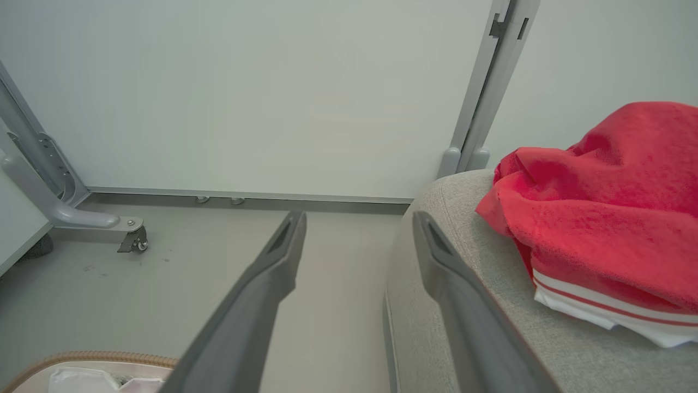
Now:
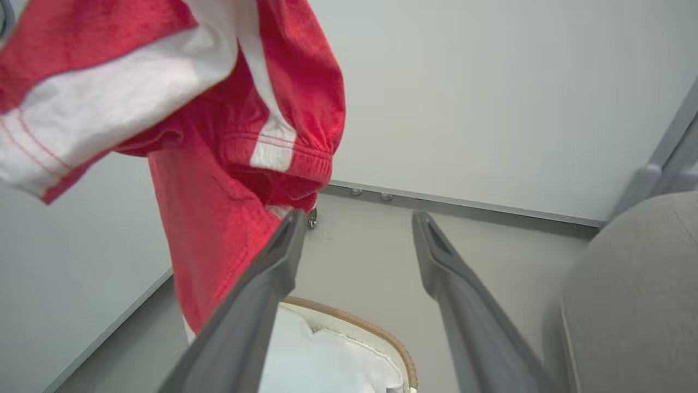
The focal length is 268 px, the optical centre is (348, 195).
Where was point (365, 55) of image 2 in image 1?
[166, 43]
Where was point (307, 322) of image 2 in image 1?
[111, 376]
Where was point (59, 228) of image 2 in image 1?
out of view
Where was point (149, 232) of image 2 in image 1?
out of view
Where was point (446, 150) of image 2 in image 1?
[281, 147]
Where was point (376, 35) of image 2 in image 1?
[173, 19]
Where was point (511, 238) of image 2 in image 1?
[357, 225]
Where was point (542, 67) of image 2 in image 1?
[349, 63]
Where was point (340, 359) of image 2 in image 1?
out of view
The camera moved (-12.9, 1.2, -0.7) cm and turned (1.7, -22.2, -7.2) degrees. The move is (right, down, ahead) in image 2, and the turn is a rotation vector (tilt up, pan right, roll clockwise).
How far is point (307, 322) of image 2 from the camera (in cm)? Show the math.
Match in image 1: (111, 376)
Lens distortion: too large to triangulate
Depth by eye ≈ 44.0 cm
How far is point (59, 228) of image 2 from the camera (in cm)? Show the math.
Match in image 1: out of view, so can't triangulate
Depth by eye ≈ 40.3 cm
